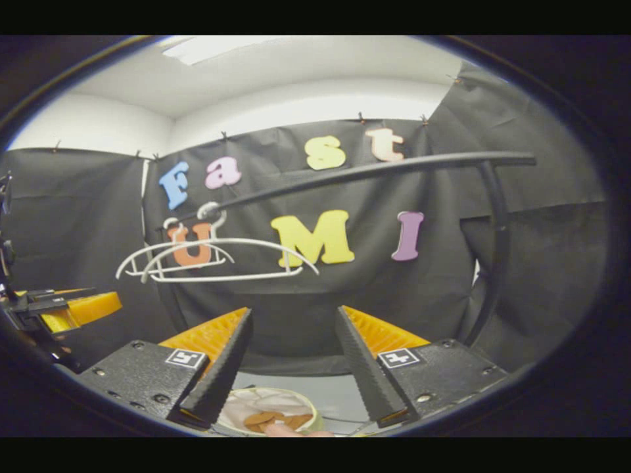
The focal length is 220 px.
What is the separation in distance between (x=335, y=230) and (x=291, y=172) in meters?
0.42

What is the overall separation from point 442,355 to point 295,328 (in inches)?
44.36

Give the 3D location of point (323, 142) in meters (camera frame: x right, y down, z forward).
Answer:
(0.060, -0.613, 1.136)

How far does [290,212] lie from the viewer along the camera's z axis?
3.617ft

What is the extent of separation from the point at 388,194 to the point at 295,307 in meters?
0.82

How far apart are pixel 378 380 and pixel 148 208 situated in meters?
1.33

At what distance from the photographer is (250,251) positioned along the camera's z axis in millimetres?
1060

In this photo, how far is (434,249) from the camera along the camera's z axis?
1.02 meters

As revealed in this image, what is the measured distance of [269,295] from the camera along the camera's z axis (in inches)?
41.55

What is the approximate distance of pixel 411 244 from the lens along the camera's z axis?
40.34 inches

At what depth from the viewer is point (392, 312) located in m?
1.03

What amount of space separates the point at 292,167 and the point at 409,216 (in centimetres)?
67.1

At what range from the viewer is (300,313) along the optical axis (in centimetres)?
106.9

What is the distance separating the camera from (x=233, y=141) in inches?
41.91

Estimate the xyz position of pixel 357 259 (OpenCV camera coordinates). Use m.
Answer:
(0.210, 0.122, 1.058)

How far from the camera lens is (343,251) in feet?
3.52

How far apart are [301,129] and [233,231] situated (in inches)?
30.71

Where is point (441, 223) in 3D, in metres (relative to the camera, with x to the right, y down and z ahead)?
(0.679, -0.099, 1.023)
